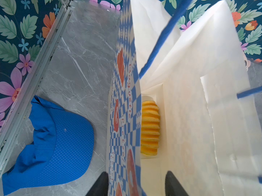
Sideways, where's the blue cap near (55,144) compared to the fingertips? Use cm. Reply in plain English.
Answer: The left/right displacement of the blue cap near (55,144) relative to the tool tip is 18.5 cm left.
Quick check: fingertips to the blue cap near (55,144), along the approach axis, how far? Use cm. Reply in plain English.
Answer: The approach depth from the fingertips to the blue cap near (55,144) is about 15.6 cm.
